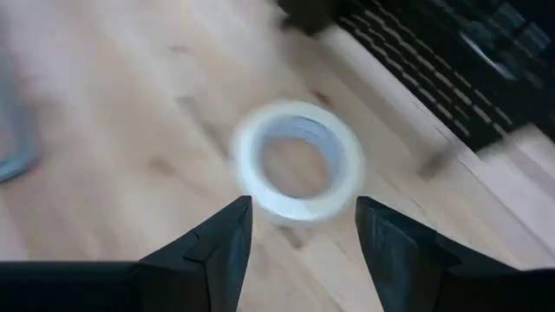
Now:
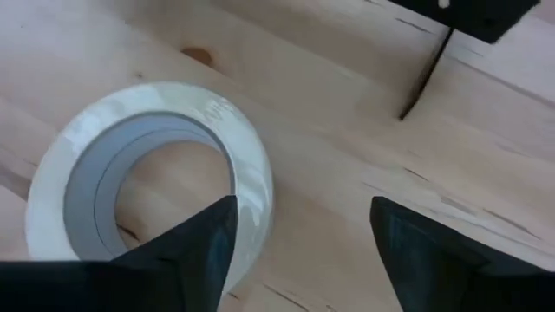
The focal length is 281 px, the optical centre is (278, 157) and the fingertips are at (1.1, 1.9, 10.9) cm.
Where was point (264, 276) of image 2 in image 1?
[329, 230]
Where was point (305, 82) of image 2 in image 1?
[376, 136]
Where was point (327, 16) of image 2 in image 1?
[397, 108]
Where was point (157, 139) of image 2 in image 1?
[295, 133]
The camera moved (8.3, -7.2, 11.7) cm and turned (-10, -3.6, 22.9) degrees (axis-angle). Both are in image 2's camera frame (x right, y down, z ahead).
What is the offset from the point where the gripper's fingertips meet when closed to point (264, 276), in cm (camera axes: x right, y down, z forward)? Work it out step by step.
Match in image 1: (329, 230)
Lens distortion: small
Without the rotation = (329, 230) rotated by (10, 3.6, -22.9) degrees = (360, 153)
Shift in y = 153 - 276 = -123 px
Pixels from centre = 153 - 157 = -4 px
Depth = (focal length * move down - pixels from centre * move ahead) / shift = (281 * (-7.2) - (-4) * 11.7) / (-123) = (-2023.2 - (-46.8)) / (-123) = -1976.4 / (-123) = 16.1 cm
Right of the camera ≈ -0.9 cm
Down from the camera ≈ 6.9 cm
From the fingertips = (right, down, depth) - fingertips = (-0.9, 6.9, 16.1) - (1.1, 1.9, 10.9) = (-2.0, 5.0, 5.2) cm
Between the fingers? no
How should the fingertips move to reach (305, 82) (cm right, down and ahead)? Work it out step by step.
Match in image 1: (376, 136)
Lens distortion: small
Without the rotation = (376, 136) rotated by (10, 3.6, -22.9) degrees = (373, 43)
Shift in x = 373 - 305 = 68 px
Pixels from centre = 373 - 278 = 95 px
Depth = (focal length * move right - pixels from centre * move ahead) / shift = (281 * 8.3 - 95 * 11.7) / 68 = (2332.3 - 1111.5) / 68 = 1220.8 / 68 = 18.0 cm
Right of the camera = (x - centre x) * depth / focal length = (305 - 278) * 18.0 / 281 = 1.7 cm
Down from the camera = (y - centre y) * depth / focal length = (82 - 157) * 18.0 / 281 = -4.8 cm
From the fingertips = (right, down, depth) - fingertips = (1.7, -4.8, 18.0) - (1.1, 1.9, 10.9) = (0.6, -6.7, 7.1) cm
Between the fingers? no
